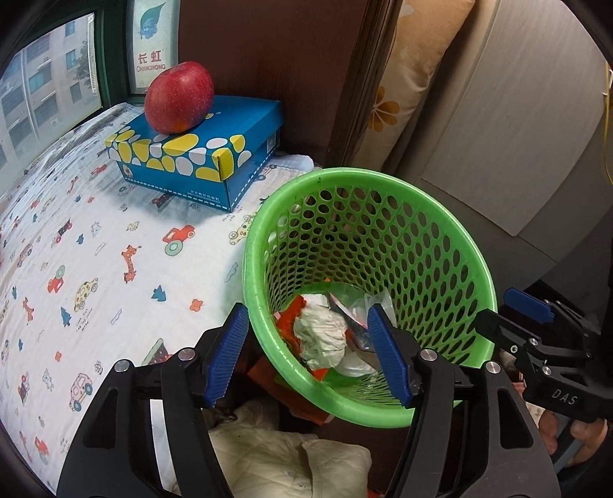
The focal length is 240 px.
1. I need the actual distance from the blue box @ <199, 149> to the red apple @ <178, 98>, not the on-screen one. Tell me briefly.
Estimated: 6.7 cm.
2. Do you think point <426, 75> or the blue box @ <199, 149> is closer to the camera? Tell me briefly.
The blue box @ <199, 149> is in front.
3. Find the depth of point <211, 266>. Tell me briefly.
Around 22.5 cm.
4. Looking at this photo, what's the depth of point <397, 378>? Tell me briefly.
Approximately 6.9 cm.
5. Checking: how far is point <499, 213> from point <259, 164>? Tell me briefly.
Around 60.9 cm.
6. When you look at this photo, can you tell me which of the two, point <358, 336> or the red apple @ <178, 98>, is positioned farther away from the camera that took it? Tell me briefly.
I think point <358, 336>.
7. So how far away from us is point <259, 164> in this picture? Tell me briefly.
About 30.4 cm from the camera.
8. How much distance separates the camera from point <407, 307>? Tell me briefly.
The depth is 34.0 cm.
